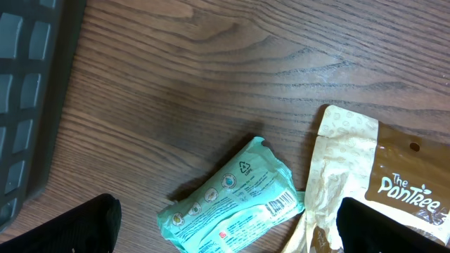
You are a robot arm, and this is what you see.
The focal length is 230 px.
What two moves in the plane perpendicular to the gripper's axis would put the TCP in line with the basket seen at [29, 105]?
14.7 centimeters to the left; 1.2 centimeters up
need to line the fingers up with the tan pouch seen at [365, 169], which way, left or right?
right
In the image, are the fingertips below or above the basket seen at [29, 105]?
below
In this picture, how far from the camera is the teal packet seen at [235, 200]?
19.5 centimeters
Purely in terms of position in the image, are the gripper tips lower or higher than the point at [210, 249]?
higher
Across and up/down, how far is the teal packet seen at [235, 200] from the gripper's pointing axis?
0.9 centimeters to the right; 7.0 centimeters down
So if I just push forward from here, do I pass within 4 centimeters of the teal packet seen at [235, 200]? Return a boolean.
false
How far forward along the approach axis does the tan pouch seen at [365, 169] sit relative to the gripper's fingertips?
7.0 centimeters
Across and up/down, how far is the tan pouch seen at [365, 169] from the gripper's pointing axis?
10.7 centimeters to the right; 3.2 centimeters down
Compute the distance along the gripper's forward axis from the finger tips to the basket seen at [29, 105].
8.8 centimeters
